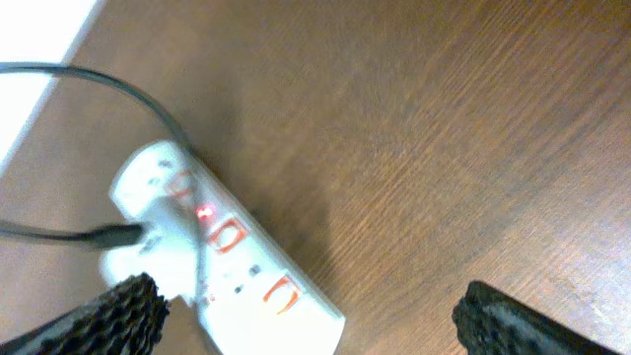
- How far is the orange-edged switch located at 231,233 from the end effector fingertips, in m? Tell me briefly.
- Around 0.131 meters, I'd say.
